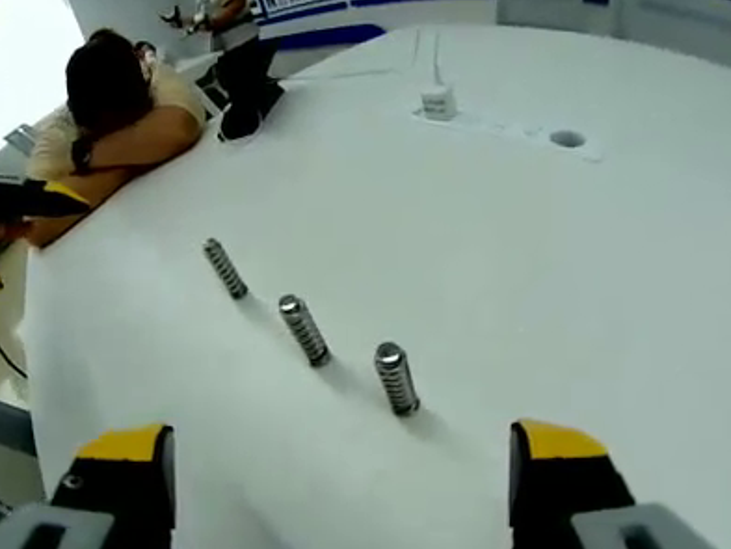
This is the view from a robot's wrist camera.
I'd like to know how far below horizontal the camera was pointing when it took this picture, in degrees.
43
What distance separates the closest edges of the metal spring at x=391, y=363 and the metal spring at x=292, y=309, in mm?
58
